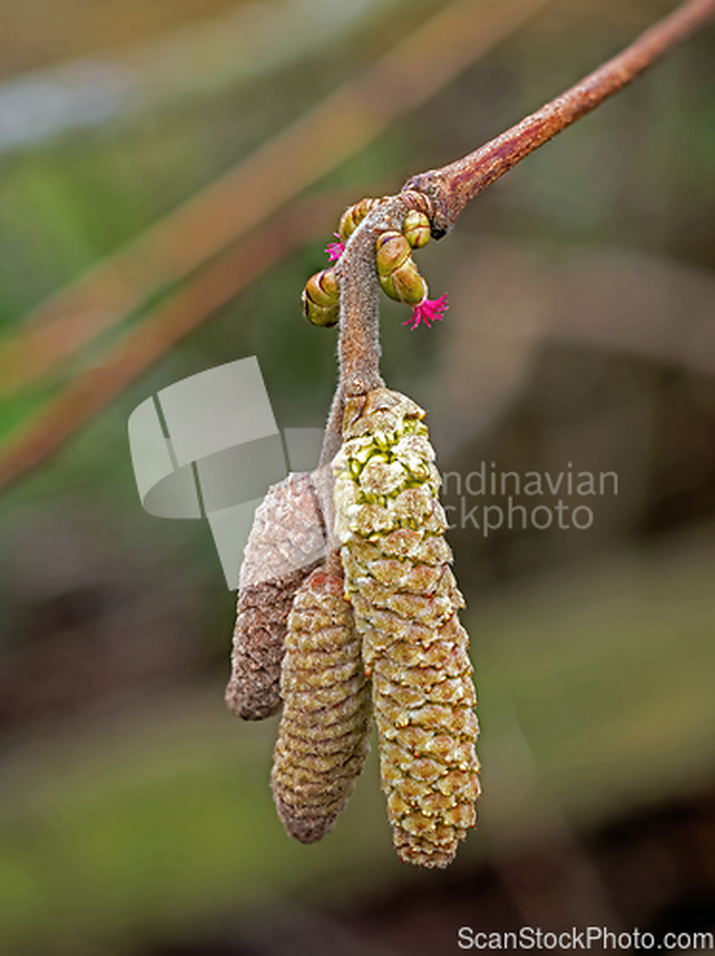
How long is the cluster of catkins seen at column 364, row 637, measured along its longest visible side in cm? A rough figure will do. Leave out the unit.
5
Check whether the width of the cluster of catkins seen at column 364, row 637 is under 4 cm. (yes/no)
Yes.
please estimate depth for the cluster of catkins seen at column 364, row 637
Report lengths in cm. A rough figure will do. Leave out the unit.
9
